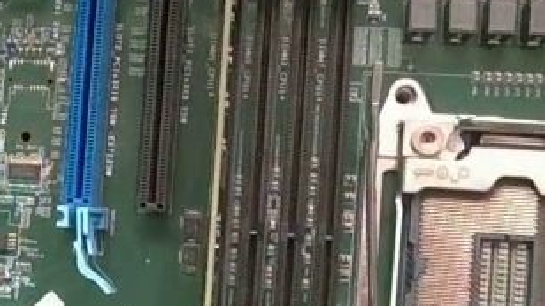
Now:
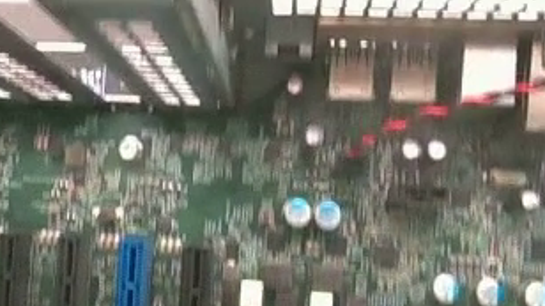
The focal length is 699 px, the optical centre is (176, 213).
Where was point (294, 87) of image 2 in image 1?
out of view
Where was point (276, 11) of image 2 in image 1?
out of view
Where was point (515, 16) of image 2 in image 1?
out of view
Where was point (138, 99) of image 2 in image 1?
out of view
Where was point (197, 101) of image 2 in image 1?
out of view
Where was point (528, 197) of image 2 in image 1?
out of view
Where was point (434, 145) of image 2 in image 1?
out of view
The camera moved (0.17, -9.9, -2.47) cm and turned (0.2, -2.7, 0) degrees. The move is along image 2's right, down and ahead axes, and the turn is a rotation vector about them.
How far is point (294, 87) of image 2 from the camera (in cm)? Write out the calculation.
Same point in image 1: out of view, so can't triangulate
Estimated depth ≈ 21.2 cm
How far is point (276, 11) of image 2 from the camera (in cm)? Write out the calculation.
Same point in image 1: out of view, so can't triangulate
Estimated depth ≈ 18.5 cm
